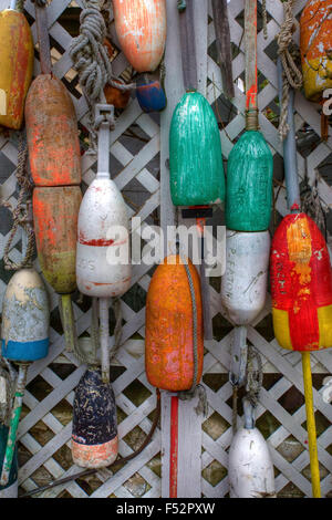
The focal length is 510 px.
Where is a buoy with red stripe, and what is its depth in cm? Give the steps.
Pixel: (103, 238)
Endpoints: (103, 105), (105, 382)
Apparent span = √((105 − 103)² + (382 − 105)²) = 277 px
True span ≈ 60.4 cm
Distance = focal length × true span / apparent span = 510 × 60.4 / 277 = 111.2 cm
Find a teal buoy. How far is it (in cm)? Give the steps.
Pixel: (195, 154)
Endpoints: (192, 92), (198, 205)
Apparent span = √((198 − 192)² + (205 − 92)²) = 113 px
True span ≈ 24.3 cm
Distance = focal length × true span / apparent span = 510 × 24.3 / 113 = 109.7 cm
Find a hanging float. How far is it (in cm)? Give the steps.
Pixel: (173, 326)
Endpoints: (172, 391), (174, 256)
Apparent span = √((174 − 172)² + (391 − 256)²) = 135 px
True span ≈ 30.3 cm
Distance = focal length × true span / apparent span = 510 × 30.3 / 135 = 114.5 cm
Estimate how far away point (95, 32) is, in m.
1.074
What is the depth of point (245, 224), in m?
1.117
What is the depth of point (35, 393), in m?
1.352
